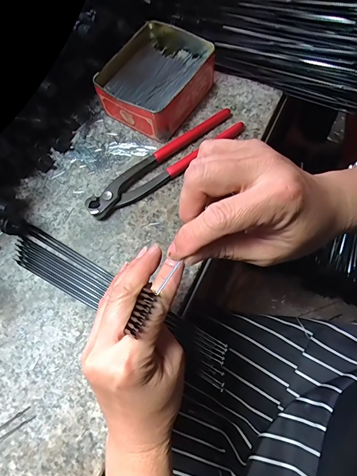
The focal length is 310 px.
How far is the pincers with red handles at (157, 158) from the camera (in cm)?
34.8
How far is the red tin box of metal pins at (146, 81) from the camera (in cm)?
36.7
